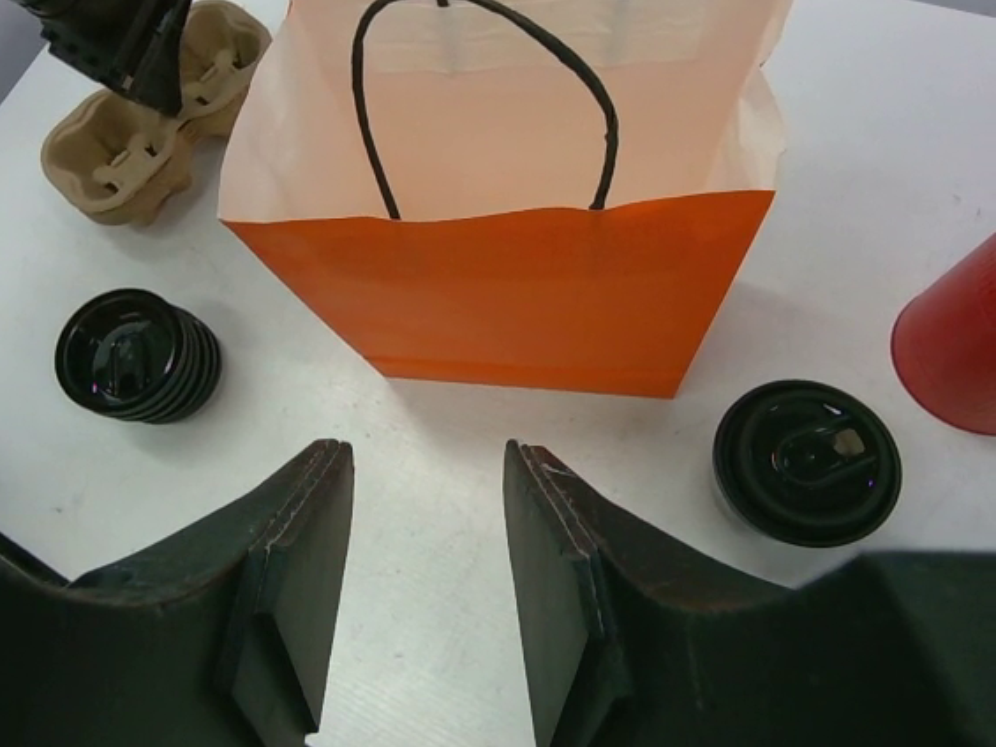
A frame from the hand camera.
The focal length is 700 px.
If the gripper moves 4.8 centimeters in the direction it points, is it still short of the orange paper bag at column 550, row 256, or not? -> yes
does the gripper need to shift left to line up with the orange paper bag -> no
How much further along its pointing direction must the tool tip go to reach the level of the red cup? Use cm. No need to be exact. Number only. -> 17
